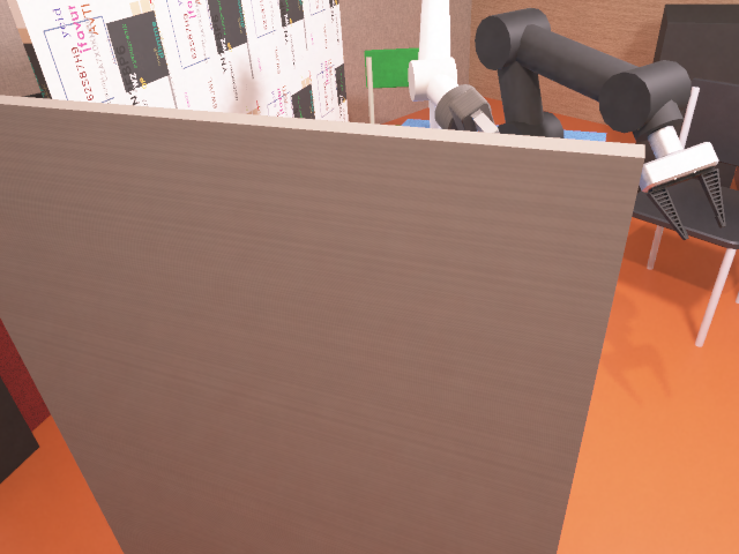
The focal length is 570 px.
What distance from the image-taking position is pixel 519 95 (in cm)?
121.1

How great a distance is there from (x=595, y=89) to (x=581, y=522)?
118.3 centimetres

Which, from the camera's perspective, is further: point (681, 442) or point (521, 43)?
point (681, 442)

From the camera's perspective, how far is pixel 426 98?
901mm

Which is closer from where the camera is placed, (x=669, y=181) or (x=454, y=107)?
(x=454, y=107)

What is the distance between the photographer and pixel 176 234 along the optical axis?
0.48m

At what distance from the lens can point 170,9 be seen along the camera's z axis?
1118 millimetres

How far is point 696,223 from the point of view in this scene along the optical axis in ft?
6.69

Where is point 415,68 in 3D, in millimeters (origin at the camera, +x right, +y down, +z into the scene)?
(70, -318, 874)

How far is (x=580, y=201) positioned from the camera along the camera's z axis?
33.3 cm

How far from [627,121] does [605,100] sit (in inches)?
2.29

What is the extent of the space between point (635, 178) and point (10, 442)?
6.833 ft

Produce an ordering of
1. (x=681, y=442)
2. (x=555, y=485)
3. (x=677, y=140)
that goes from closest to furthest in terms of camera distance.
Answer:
1. (x=555, y=485)
2. (x=677, y=140)
3. (x=681, y=442)

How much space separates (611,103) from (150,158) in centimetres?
88.6

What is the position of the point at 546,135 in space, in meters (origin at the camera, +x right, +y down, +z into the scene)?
(0.381, -0.304, 1.231)

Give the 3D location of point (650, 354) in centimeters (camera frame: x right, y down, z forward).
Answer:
(105.7, 29.3, 215.4)

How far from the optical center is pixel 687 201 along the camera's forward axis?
2.18 meters

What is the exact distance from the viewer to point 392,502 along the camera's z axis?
1.868ft

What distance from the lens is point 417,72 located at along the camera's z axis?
0.87 m

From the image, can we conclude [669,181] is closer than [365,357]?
No

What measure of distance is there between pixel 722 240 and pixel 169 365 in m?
1.96

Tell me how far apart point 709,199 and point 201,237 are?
920 mm

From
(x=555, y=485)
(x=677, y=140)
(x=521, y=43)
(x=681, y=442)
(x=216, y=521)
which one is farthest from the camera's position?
(x=681, y=442)
